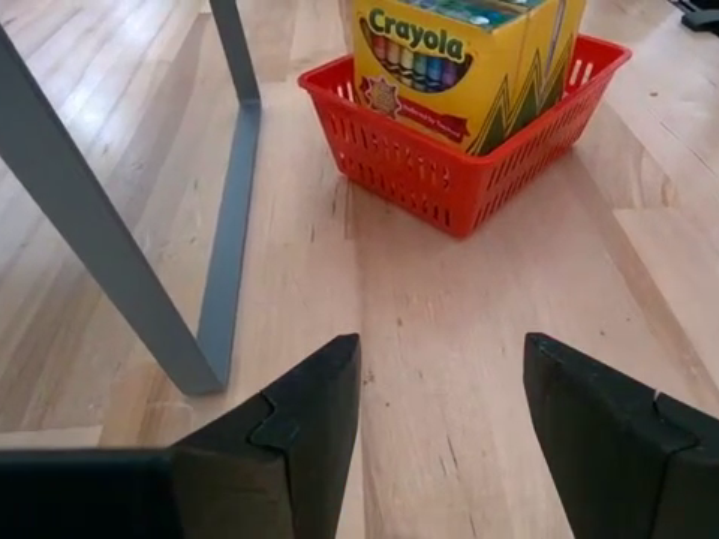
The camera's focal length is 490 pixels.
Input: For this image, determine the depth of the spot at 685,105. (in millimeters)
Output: 327 mm
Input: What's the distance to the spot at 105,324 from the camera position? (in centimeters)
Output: 21.9 cm
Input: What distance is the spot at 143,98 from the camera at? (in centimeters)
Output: 36.2 cm
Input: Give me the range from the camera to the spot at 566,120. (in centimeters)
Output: 24.8 cm
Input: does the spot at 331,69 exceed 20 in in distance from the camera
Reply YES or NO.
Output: NO
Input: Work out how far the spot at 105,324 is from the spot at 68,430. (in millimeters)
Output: 49 mm
